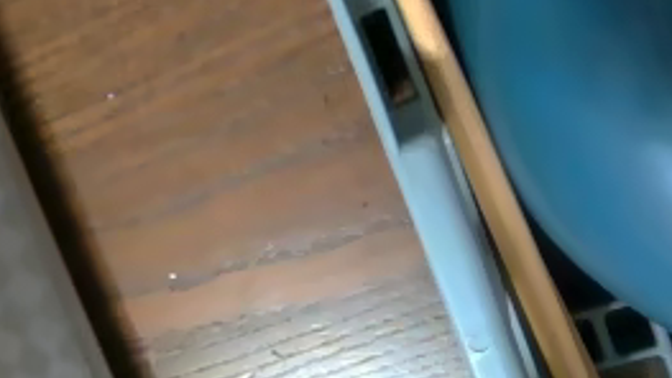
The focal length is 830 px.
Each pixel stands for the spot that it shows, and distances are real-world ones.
straight-line distance the spot at (19,131) to the spot at (514,238): 0.17 meters
the spot at (333,307) observed depth: 0.27 meters
measured depth of the spot at (514,238): 0.19 meters
depth to the spot at (420,259): 0.26 meters
the spot at (62,136) to the spot at (244,208) straight line: 0.07 meters
depth of the spot at (244,208): 0.27 meters
the spot at (62,136) camera distance: 0.27 meters
d(the spot at (420,259), the spot at (11,369)): 0.15 meters
